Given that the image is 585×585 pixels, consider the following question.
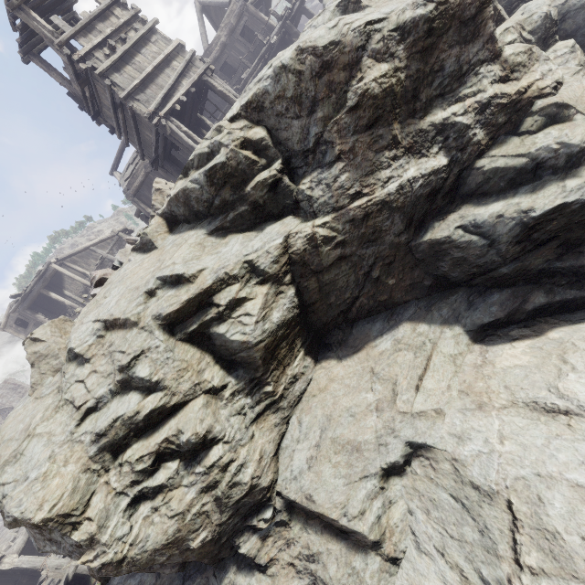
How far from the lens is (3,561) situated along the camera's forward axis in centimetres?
1216

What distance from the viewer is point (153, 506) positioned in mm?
4203

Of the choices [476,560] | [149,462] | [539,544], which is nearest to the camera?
[539,544]

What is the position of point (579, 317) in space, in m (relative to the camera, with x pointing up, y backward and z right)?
(-0.36, -4.14, 4.06)

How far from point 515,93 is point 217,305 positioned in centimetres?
505

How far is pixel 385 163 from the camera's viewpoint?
14.0 ft

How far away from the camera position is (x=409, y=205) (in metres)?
4.38

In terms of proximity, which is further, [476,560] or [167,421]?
[167,421]

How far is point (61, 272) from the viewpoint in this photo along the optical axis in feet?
82.6

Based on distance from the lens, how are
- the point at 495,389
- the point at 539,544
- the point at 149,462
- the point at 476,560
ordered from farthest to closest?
1. the point at 149,462
2. the point at 495,389
3. the point at 476,560
4. the point at 539,544

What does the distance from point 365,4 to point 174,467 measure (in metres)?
9.18

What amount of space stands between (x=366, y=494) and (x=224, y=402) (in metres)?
2.37

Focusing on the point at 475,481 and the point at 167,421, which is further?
the point at 167,421

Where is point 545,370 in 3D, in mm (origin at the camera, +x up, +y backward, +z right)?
(-972, -3637, 3142)

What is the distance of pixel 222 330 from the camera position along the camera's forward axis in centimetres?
445

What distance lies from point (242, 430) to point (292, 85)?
529cm

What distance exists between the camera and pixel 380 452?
4.11 meters

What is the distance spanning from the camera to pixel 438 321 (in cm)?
482

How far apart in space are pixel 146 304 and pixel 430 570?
513cm

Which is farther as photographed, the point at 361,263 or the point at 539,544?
the point at 361,263

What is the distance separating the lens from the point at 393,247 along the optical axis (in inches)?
186

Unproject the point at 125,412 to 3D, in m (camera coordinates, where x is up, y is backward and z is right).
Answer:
(-1.70, -4.13, -2.36)

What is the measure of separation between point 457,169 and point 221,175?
12.0 ft
